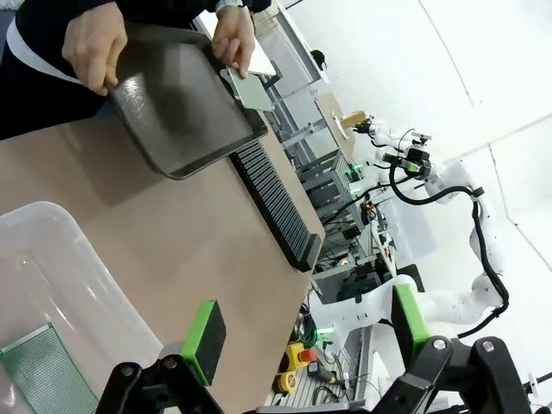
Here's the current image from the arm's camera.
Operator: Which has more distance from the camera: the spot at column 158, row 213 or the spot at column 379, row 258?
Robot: The spot at column 379, row 258.
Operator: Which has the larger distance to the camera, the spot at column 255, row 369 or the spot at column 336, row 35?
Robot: The spot at column 336, row 35.
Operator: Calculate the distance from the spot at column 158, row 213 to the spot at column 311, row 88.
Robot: Approx. 3.71 m.
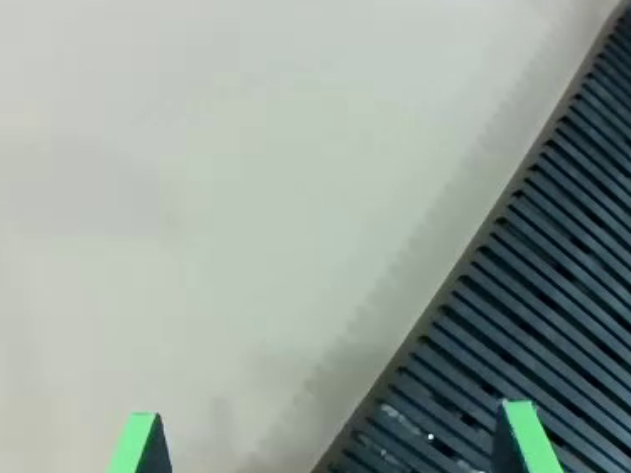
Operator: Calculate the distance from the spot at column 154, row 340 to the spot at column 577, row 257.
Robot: Approx. 0.19 m.
